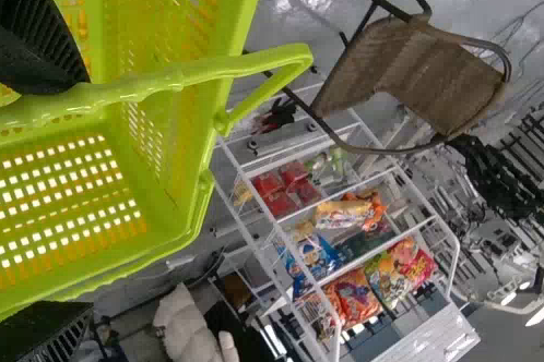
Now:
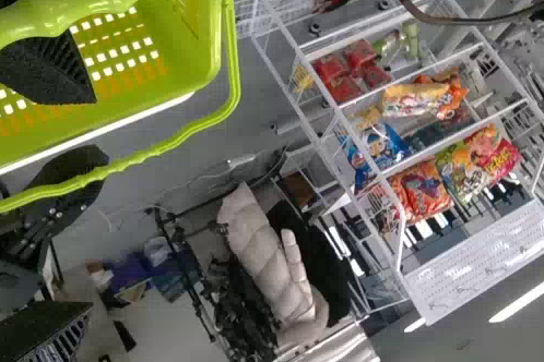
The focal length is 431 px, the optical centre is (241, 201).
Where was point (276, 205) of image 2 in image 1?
[214, 306]
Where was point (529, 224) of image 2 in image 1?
[449, 326]
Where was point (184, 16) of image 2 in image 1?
[166, 189]
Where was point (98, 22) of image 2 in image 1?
[90, 185]
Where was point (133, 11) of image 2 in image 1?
[120, 176]
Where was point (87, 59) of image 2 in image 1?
[79, 218]
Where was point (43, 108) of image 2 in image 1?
[37, 261]
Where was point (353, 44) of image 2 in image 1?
[288, 163]
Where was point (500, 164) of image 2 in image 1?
[419, 271]
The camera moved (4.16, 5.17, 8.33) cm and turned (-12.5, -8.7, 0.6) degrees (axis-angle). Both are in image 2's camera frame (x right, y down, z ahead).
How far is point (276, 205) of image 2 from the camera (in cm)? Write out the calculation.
Same point in image 1: (214, 306)
Lens distortion: small
With the camera's turn undone = (214, 306) rotated by (12.5, 8.7, -0.6) degrees = (280, 210)
Shift in y = 210 - 205 = 5 px, too small to triangulate
Estimated depth ≈ 371.1 cm
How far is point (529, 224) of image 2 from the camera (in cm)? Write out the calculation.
Same point in image 1: (449, 326)
Lens distortion: small
With the camera's turn undone = (449, 326) rotated by (12.5, 8.7, -0.6) degrees = (527, 232)
Shift in y = 232 - 224 = 8 px, too small to triangulate
Estimated depth ≈ 169.8 cm
